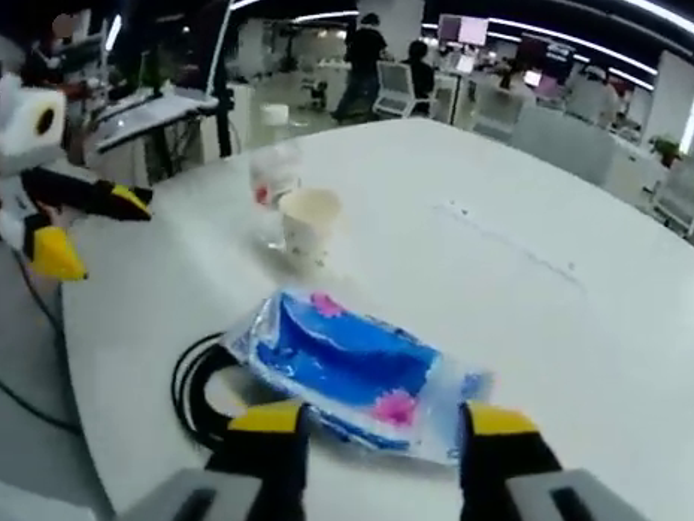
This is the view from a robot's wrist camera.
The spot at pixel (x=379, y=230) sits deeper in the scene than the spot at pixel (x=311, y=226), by 13.2 cm.
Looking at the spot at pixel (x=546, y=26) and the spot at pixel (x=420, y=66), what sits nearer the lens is the spot at pixel (x=420, y=66).
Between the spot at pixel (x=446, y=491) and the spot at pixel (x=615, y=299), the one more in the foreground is the spot at pixel (x=446, y=491).
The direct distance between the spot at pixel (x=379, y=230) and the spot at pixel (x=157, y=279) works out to 31.2 cm.
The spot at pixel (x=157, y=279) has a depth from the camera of 34.7 cm.
